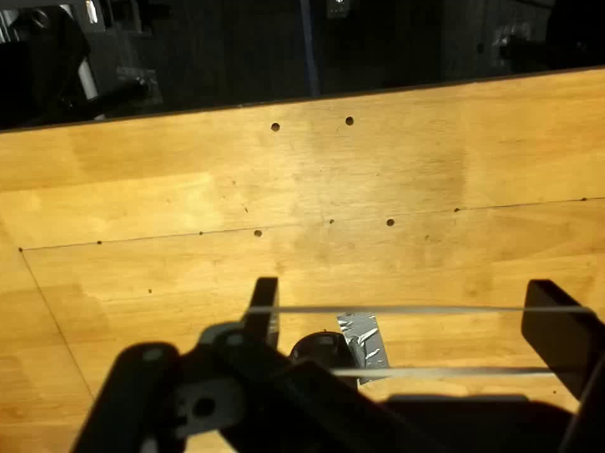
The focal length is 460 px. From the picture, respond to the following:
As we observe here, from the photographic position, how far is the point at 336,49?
4.264 feet

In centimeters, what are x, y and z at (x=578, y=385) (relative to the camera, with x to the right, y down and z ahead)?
(7.9, 4.6, 12.9)

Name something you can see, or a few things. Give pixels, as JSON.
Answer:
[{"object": "pale rubber band", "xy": [403, 308]}]

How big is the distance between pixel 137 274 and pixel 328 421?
1.834 ft

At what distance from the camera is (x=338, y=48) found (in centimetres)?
129.9

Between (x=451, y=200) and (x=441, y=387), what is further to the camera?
(x=441, y=387)

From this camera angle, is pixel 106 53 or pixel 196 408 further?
pixel 106 53

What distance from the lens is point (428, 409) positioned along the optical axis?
0.093 metres

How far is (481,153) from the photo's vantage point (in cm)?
50.1

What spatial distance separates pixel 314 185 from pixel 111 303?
0.319m

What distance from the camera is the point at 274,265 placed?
0.580 meters

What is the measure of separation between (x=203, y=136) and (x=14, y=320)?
38.8cm

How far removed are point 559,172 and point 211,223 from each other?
0.402 meters

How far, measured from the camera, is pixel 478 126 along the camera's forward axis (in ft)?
1.602

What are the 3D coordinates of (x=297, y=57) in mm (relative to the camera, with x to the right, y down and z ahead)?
(-15, -481, 1317)

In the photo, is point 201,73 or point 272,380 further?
point 201,73

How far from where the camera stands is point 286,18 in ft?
4.170

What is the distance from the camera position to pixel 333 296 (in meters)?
0.596
